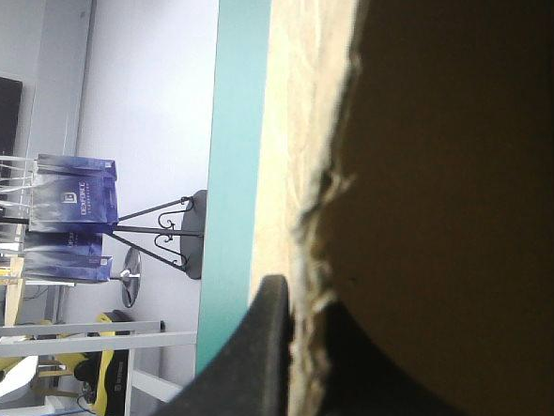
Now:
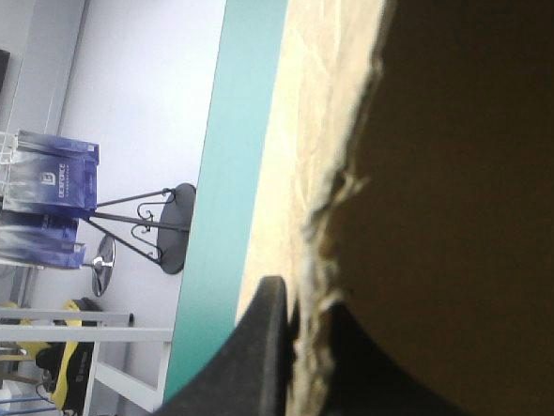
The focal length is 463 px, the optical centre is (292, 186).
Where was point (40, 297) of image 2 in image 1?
[73, 312]
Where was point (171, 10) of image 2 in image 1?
[172, 22]
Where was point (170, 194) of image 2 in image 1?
[188, 202]
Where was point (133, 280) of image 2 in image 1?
[161, 288]
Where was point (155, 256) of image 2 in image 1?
[179, 263]
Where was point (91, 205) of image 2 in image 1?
[113, 219]
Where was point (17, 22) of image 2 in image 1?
[26, 49]
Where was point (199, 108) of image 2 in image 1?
[208, 115]
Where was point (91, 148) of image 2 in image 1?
[108, 165]
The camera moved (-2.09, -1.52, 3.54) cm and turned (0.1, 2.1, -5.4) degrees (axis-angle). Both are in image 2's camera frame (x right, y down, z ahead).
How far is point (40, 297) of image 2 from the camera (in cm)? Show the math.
Same point in image 1: (73, 312)
Lens distortion: small
Without the rotation = (73, 312) rotated by (-0.1, -2.1, 5.4) degrees = (41, 293)
Shift in y = 293 - 297 = -4 px, too small to triangulate
Depth ≈ 487.2 cm
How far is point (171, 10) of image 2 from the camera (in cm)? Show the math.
Same point in image 1: (172, 22)
Lens distortion: small
Without the rotation = (172, 22) rotated by (-0.1, -2.1, 5.4) degrees = (170, 10)
Shift in x = 170 - 171 = -1 px, too small to triangulate
Depth ≈ 364.4 cm
